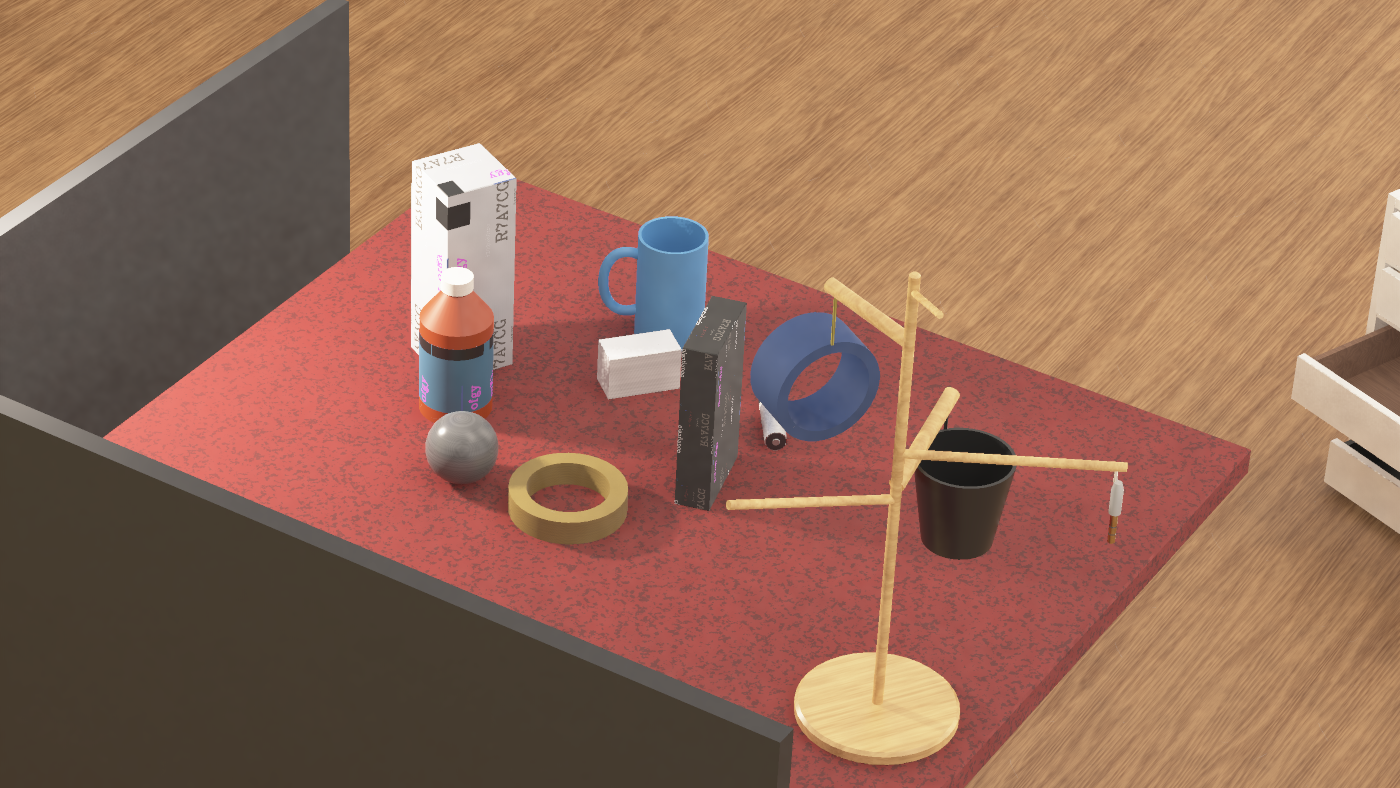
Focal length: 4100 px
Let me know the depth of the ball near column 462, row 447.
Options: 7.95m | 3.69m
3.69m
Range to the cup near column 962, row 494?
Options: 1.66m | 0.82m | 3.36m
3.36m
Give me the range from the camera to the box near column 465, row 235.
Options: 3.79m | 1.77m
3.79m
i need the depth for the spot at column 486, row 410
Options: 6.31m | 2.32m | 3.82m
3.82m
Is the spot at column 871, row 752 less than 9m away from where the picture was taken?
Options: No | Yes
Yes
